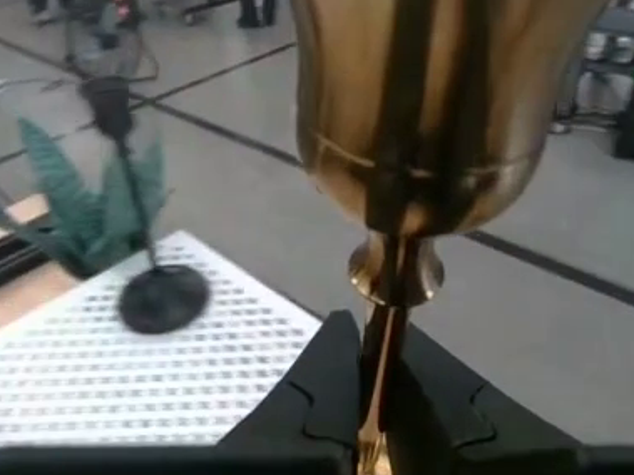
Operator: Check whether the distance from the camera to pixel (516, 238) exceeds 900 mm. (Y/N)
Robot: Y.
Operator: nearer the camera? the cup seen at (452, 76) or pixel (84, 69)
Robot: The cup seen at (452, 76).
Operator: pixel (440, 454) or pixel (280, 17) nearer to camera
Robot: Pixel (440, 454).
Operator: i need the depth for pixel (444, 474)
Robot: 60 mm.
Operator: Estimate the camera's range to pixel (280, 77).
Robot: 3502 mm.
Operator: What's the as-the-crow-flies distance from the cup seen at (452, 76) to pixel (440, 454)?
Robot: 43 mm.
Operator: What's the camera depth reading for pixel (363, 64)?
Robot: 65 mm.
